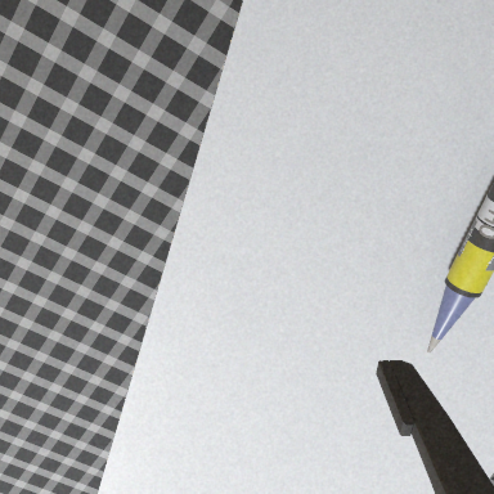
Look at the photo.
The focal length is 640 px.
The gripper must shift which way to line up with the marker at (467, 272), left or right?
right
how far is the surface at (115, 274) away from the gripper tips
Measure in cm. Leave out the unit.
18.5
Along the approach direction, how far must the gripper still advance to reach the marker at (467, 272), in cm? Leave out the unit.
14.4
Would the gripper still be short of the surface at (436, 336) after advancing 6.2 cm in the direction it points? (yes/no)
Yes
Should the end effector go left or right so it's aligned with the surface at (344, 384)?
right
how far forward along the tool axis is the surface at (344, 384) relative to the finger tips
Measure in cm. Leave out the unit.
15.5
